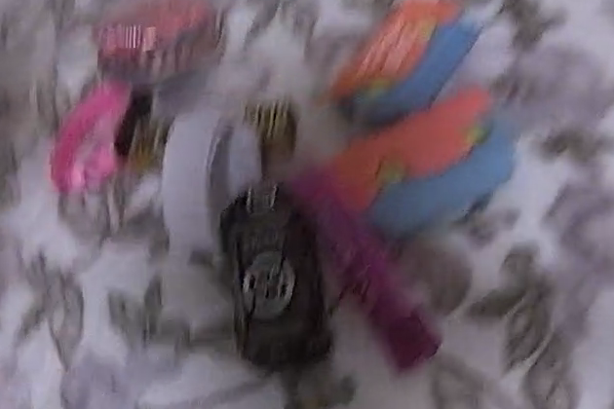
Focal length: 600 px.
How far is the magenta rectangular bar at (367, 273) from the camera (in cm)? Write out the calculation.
Actual size ≈ 8.1 cm
Opposite edges: (299, 172), (426, 359)
Size in pixels = √((426 - 299)² + (359 - 172)²) = 226 px
Distance from the camera = focal length · actual size / size in pixels = 600 · 8.1 / 226 = 21.5 cm
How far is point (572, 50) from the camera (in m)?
0.253
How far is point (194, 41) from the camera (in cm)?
27.5
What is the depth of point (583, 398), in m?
0.187
